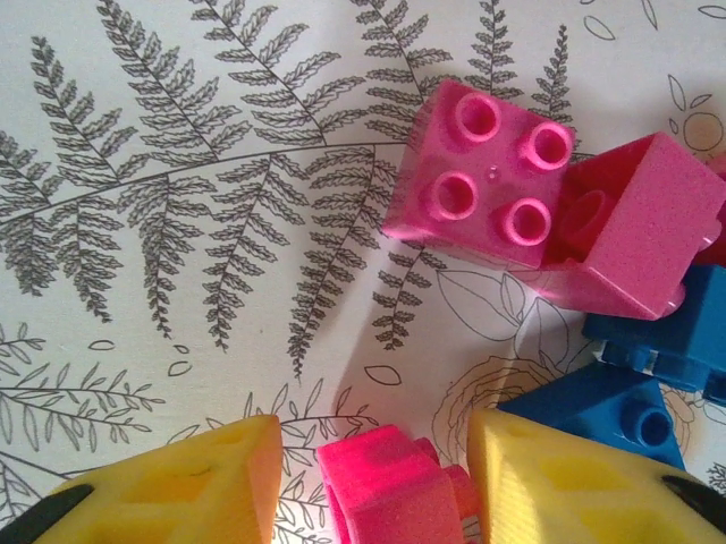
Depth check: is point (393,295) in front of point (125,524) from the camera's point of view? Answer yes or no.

no

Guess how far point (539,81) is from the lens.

113 mm

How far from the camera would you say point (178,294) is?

98 mm

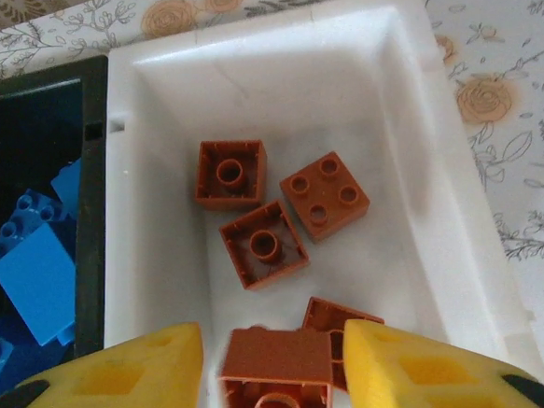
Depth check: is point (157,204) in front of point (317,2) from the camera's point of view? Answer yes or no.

yes

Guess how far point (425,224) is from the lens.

136 mm

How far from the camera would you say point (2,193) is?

214 mm

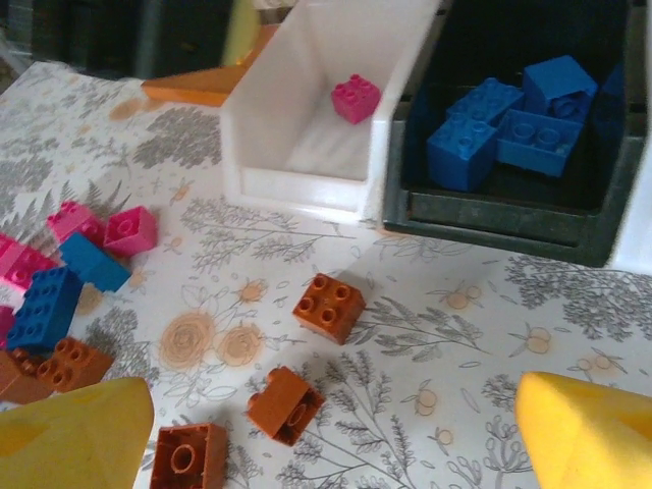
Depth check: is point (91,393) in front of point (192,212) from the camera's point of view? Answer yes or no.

yes

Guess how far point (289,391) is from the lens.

202 mm

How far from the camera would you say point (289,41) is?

315 mm

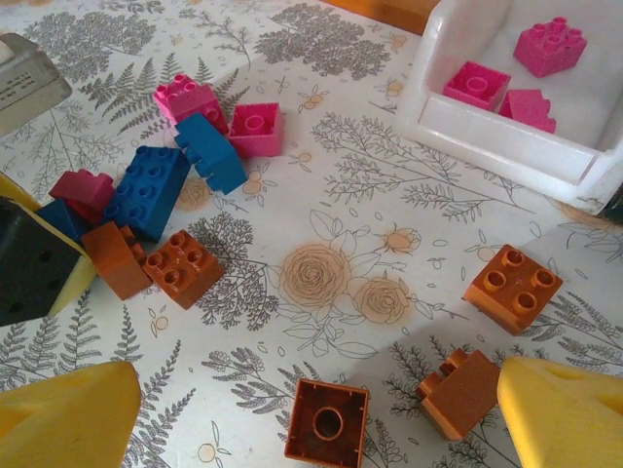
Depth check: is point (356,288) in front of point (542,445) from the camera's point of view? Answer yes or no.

no

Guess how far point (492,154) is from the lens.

208 mm

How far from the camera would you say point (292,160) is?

265 mm

